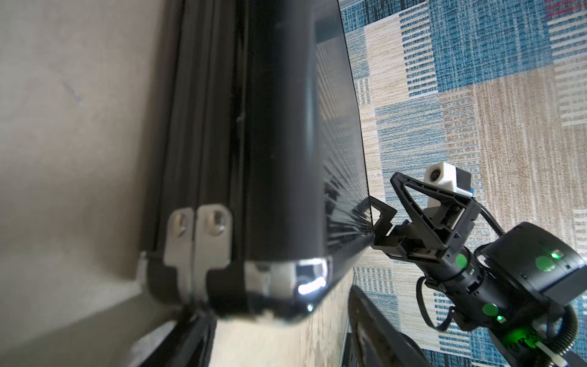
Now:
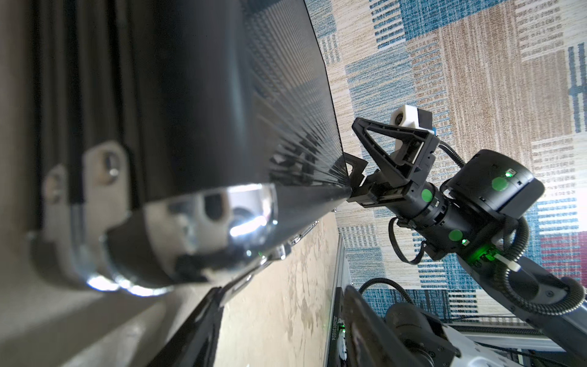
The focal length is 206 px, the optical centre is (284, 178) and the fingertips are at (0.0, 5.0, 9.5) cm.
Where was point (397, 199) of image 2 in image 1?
[430, 260]
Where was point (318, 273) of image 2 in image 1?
[332, 314]
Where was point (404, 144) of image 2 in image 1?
[442, 206]
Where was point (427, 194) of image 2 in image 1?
[462, 259]
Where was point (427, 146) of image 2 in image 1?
[468, 213]
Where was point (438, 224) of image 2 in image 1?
[472, 294]
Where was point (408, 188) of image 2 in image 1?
[443, 252]
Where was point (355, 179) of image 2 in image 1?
[382, 227]
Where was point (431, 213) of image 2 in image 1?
[465, 281]
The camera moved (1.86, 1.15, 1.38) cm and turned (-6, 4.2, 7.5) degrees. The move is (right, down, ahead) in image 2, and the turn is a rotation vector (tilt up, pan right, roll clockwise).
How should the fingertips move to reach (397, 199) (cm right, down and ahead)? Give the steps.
In image 1: (430, 260)
Lens distortion: small, but non-square pixels can throw off triangulation
Estimated depth ~ 25.0 cm
Right of the camera ~ 13.9 cm
Down from the camera ~ 2.4 cm
Offset = (right, down, depth) - fingertips = (13.9, 2.4, 25.0) - (0.0, 5.0, 9.5) = (13.9, -2.6, 15.5) cm
Between the fingers? no
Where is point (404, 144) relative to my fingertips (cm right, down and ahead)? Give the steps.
In image 1: (442, 206)
Lens distortion: small, but non-square pixels can throw off triangulation
Estimated depth ~ 23.5 cm
Right of the camera ~ 13.7 cm
Down from the camera ~ -3.6 cm
Offset = (right, down, depth) - fingertips = (13.7, -3.6, 23.5) - (0.0, 5.0, 9.5) = (13.7, -8.6, 14.0) cm
Between the fingers? no
